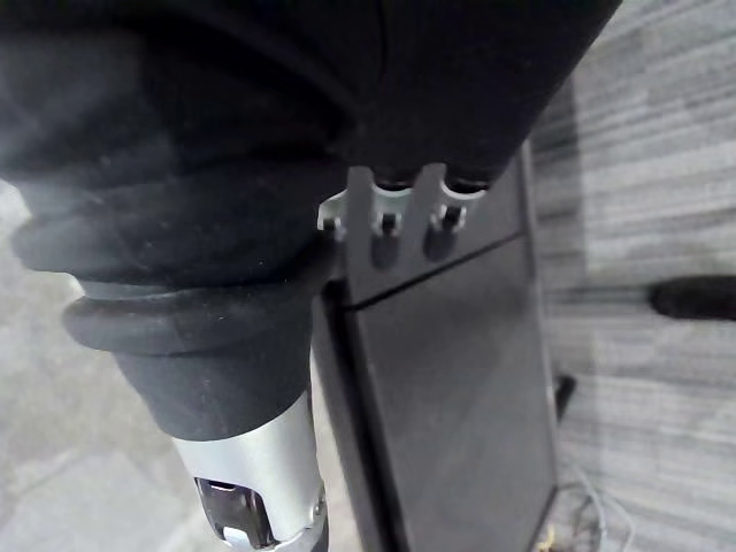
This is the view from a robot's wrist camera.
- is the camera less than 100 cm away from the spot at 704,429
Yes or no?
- Yes.
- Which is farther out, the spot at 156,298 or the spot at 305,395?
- The spot at 305,395.
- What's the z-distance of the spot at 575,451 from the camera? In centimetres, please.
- Around 69 cm.
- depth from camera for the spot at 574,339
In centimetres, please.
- Around 62 cm.
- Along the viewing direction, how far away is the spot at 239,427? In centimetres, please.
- Around 7 cm.
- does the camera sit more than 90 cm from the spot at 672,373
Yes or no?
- No.
